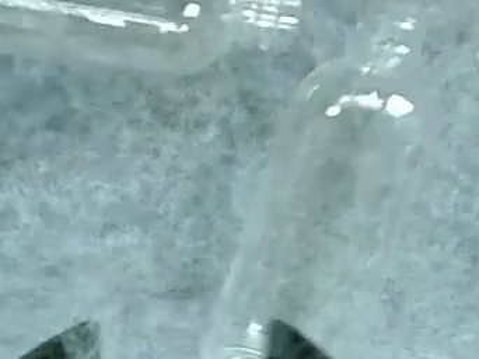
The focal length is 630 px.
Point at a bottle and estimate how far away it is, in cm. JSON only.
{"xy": [322, 218], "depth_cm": 20.3}
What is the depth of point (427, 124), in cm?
20.4
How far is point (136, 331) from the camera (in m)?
0.20
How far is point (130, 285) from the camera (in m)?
0.20
